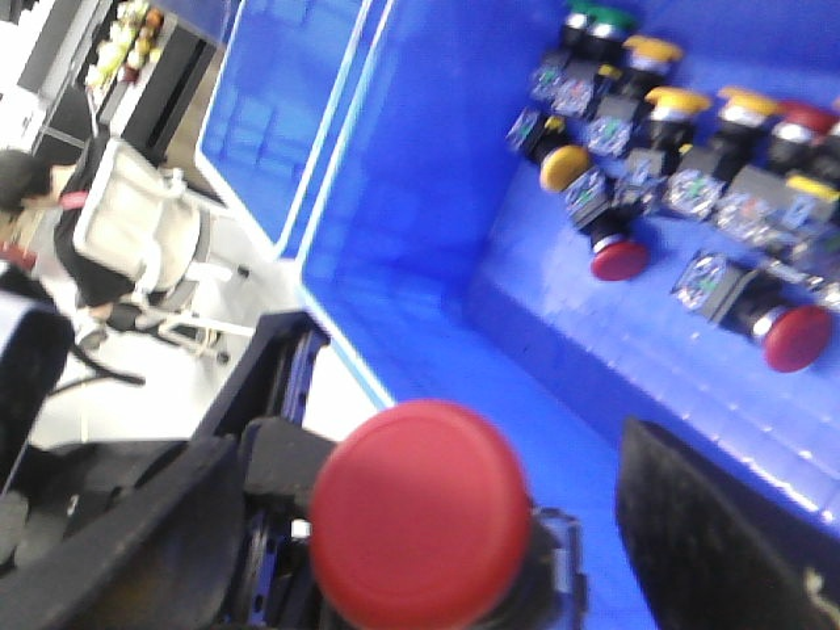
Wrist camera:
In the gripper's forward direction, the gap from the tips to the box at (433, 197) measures 16.5 inches.
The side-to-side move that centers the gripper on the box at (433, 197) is 0.5 inches to the right.
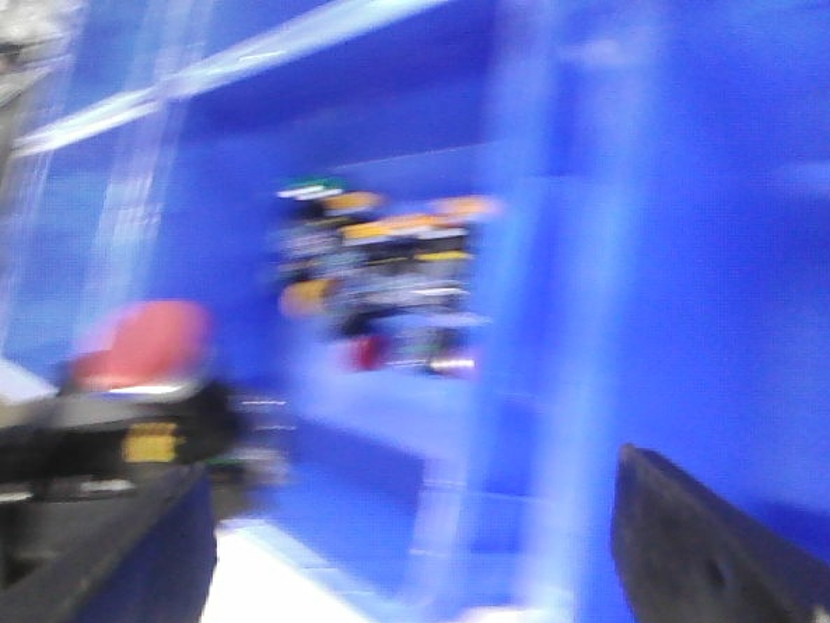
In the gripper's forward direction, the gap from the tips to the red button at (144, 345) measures 4.3 inches.
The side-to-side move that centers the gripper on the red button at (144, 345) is 3.4 inches to the left.
